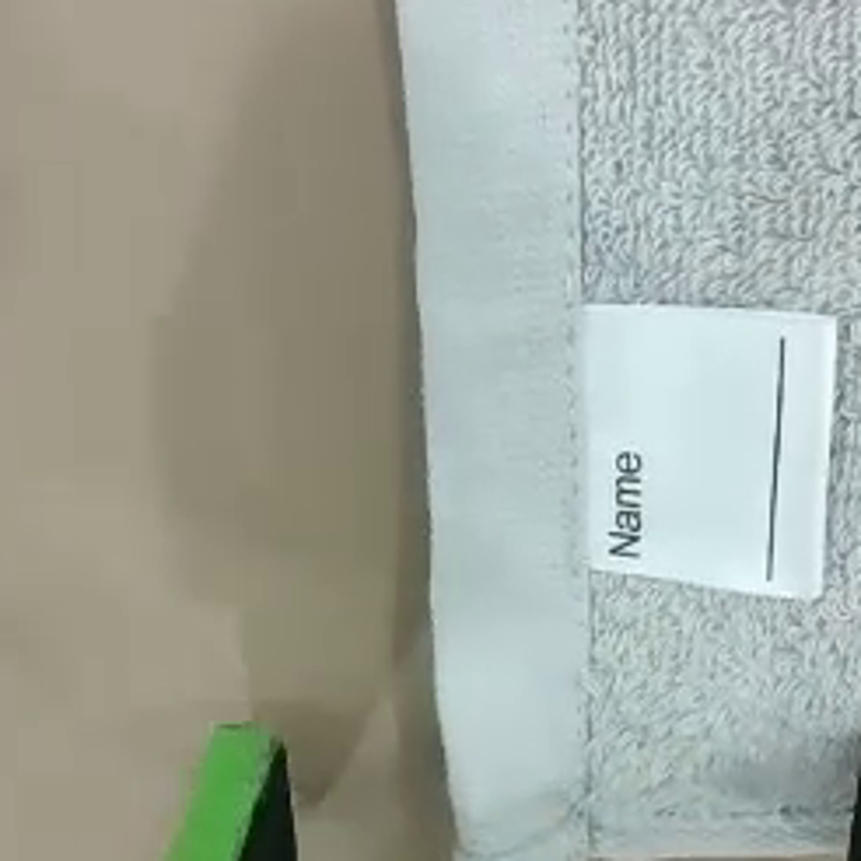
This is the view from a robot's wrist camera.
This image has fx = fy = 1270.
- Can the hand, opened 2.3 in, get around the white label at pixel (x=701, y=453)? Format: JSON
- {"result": true}
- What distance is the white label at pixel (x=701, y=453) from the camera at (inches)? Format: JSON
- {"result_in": 5.4}
